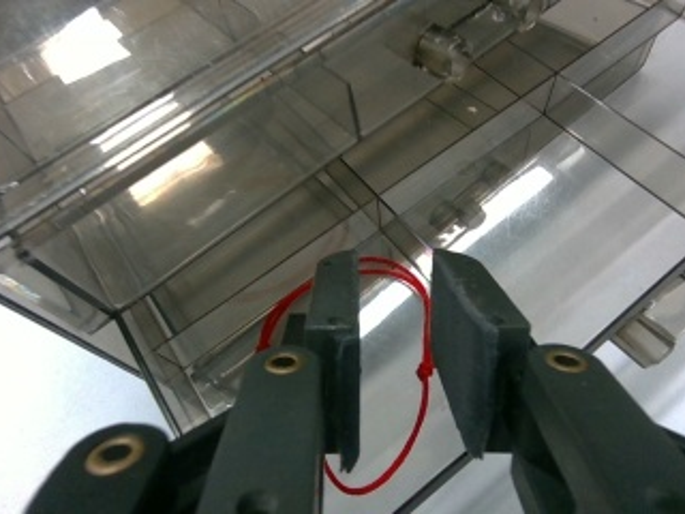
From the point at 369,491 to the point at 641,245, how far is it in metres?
0.130

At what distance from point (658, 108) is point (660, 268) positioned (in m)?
0.082

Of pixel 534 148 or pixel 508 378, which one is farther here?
pixel 534 148

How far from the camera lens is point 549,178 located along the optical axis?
18.8cm

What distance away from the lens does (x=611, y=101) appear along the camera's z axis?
0.666 ft

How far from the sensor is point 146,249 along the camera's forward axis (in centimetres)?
10.1

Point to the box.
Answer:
[227, 161]

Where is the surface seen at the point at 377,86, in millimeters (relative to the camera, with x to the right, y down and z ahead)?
(9, -41, 112)

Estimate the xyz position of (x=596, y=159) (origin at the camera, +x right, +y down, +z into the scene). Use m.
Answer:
(0.106, -0.041, 0.189)

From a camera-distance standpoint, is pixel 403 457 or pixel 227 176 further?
pixel 403 457

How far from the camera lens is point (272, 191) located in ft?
0.371

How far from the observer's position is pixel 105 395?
0.578 feet

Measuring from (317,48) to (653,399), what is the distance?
0.142m

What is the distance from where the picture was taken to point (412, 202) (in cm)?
14.9

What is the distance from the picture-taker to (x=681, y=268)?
0.101 m

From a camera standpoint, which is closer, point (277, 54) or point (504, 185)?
point (277, 54)

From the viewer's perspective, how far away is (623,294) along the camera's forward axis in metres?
0.160

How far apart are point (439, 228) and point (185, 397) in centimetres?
11.0
